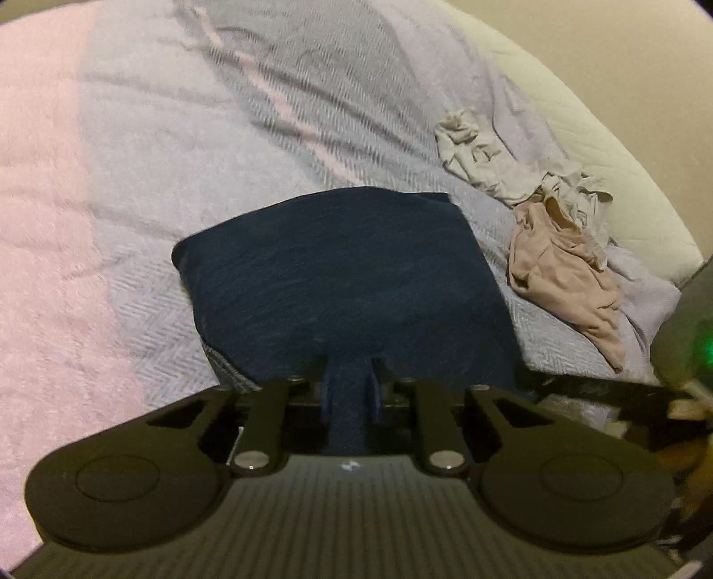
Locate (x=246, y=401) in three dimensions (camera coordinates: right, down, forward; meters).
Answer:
(-0.031, 0.028, 0.091)

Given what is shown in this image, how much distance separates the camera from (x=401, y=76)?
454 millimetres

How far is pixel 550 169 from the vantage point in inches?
20.46

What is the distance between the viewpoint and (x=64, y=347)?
152 millimetres

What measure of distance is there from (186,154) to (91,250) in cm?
13.4

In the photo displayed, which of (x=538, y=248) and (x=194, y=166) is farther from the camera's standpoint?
(x=538, y=248)

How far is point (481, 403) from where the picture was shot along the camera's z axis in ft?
0.274

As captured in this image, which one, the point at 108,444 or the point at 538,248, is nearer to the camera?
the point at 108,444

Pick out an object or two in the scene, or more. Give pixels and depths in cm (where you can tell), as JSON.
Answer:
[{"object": "crumpled beige garment", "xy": [566, 285], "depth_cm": 37.4}, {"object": "pale crumpled garment", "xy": [481, 156], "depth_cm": 48.8}, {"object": "bed", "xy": [187, 134], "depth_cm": 28.8}, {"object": "folded navy garment", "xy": [343, 276]}]

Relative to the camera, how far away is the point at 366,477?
5.8cm

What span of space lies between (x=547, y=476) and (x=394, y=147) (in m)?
0.449

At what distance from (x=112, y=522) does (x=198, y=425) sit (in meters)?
0.035

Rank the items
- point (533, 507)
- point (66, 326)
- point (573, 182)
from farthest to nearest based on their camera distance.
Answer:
point (573, 182), point (66, 326), point (533, 507)

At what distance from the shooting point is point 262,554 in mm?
39

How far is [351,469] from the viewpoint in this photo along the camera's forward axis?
6.0 centimetres

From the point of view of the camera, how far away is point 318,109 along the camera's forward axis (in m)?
0.393

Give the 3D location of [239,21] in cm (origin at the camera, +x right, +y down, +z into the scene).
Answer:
(-17.5, -43.2, 36.4)

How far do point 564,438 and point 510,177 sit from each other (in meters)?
0.536
